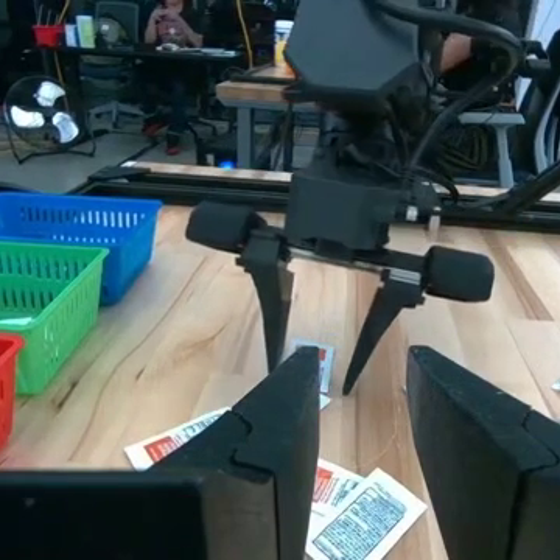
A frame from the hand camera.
Give the lateral move that would center the gripper on the green bin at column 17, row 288. (Unit: cm)
Answer: left: 23.7
What's the range from the camera to the green bin (cm)? Just the number.
Answer: 37.3
